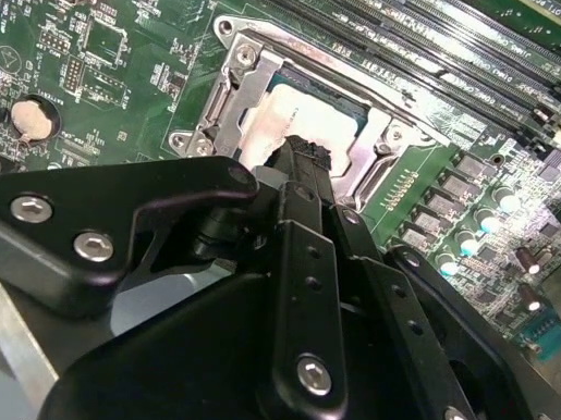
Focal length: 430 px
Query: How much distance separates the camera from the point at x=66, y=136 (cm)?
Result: About 20.3 cm.
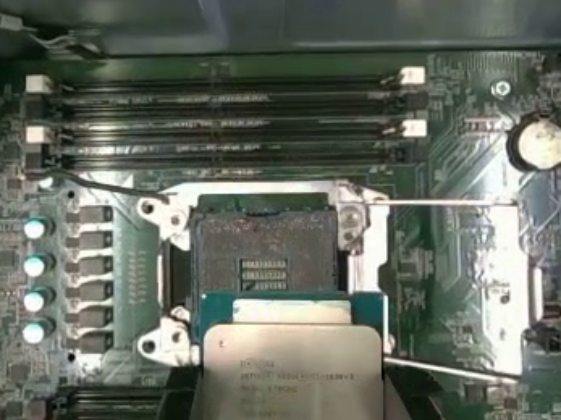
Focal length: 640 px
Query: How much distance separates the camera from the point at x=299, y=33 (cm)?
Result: About 23.9 cm.
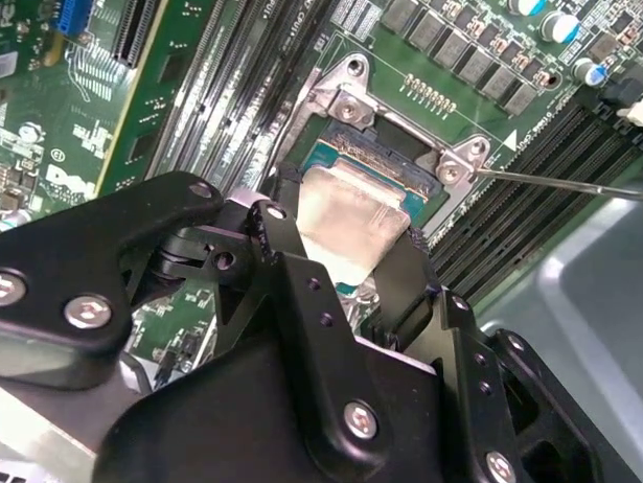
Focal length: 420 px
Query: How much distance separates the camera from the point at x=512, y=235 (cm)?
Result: About 18.0 cm.
